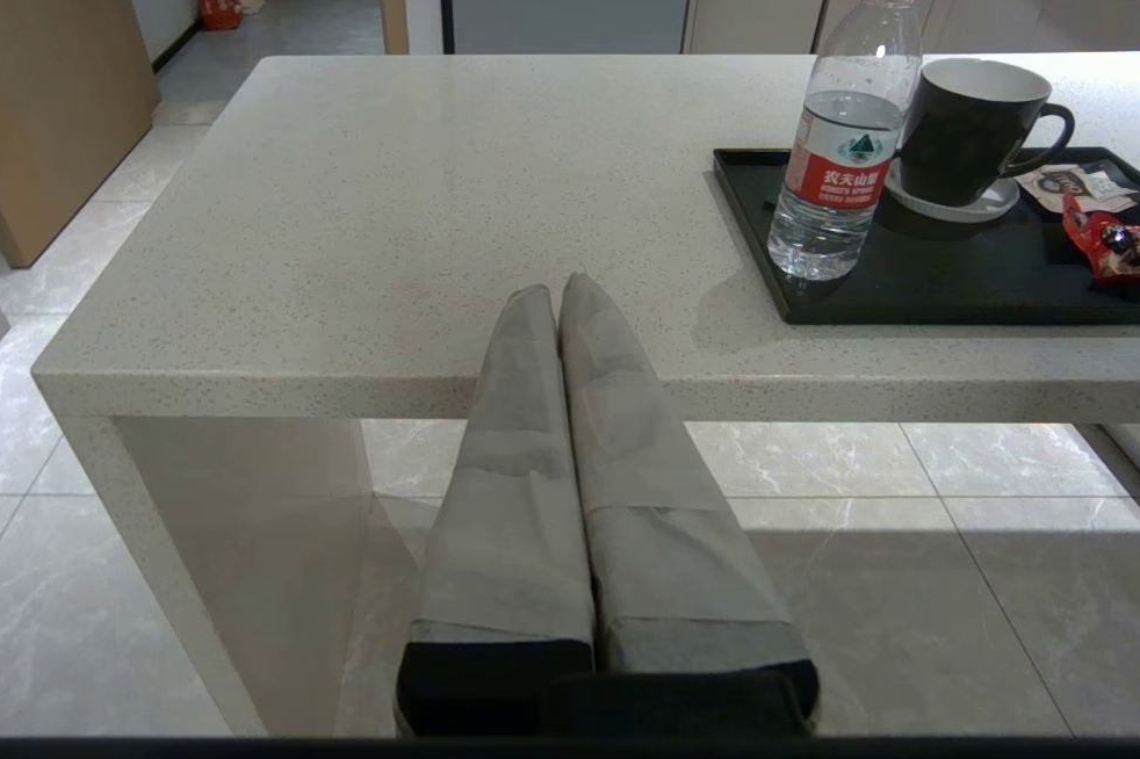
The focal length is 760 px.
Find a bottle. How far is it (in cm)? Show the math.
Position in the image: (870, 60)
Edge pixels: (804, 100), (901, 127)
Apparent size = √((901 − 804)² + (127 − 100)²) = 101 px
Real size ≈ 6.0 cm
Depth = focal length × real size / apparent size = 760 × 6.0 / 101 = 45.1 cm
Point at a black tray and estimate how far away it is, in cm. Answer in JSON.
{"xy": [998, 272], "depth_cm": 56.3}
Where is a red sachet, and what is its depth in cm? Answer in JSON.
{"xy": [1112, 240], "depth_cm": 55.2}
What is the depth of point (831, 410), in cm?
48.6
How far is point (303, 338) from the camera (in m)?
0.505
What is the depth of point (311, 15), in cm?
424.6
